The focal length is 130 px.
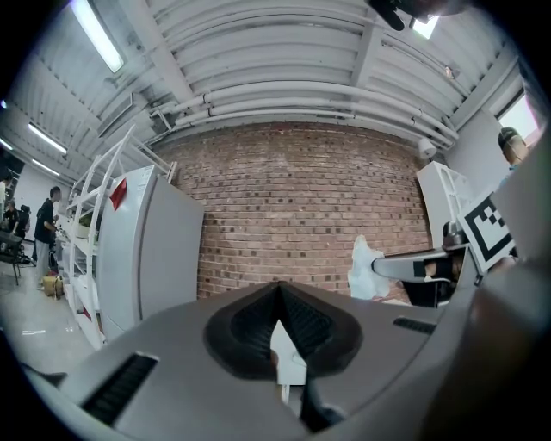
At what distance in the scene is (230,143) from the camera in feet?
4.151

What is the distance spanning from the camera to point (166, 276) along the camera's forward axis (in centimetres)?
58.6

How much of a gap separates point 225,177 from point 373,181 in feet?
4.644

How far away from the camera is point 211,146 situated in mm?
1278

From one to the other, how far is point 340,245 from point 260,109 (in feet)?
5.081

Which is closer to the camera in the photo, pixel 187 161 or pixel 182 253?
pixel 182 253

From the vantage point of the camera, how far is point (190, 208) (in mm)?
826

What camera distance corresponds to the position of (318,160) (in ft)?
3.746

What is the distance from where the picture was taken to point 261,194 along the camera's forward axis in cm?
108.5

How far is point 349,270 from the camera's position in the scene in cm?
89.4

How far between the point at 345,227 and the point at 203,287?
1255mm

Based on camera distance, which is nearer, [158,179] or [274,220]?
[158,179]

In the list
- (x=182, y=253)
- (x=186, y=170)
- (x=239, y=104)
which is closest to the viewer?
(x=182, y=253)

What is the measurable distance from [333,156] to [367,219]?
2.231 ft

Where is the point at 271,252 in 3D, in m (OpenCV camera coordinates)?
(-0.039, 0.234, 0.966)

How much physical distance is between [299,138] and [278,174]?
0.519 meters

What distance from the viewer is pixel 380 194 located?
1.027 m

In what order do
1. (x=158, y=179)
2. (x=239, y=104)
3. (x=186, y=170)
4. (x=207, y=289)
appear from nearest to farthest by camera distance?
1. (x=158, y=179)
2. (x=207, y=289)
3. (x=239, y=104)
4. (x=186, y=170)

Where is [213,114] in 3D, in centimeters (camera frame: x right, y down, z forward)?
(-68.6, -117.8, 110.1)

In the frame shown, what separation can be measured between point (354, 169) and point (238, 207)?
3.748 feet

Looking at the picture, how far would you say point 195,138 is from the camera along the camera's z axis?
53.40 inches

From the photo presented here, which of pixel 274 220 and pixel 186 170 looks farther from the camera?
pixel 186 170

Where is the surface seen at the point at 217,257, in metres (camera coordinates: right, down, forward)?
(-0.479, 0.292, 0.978)
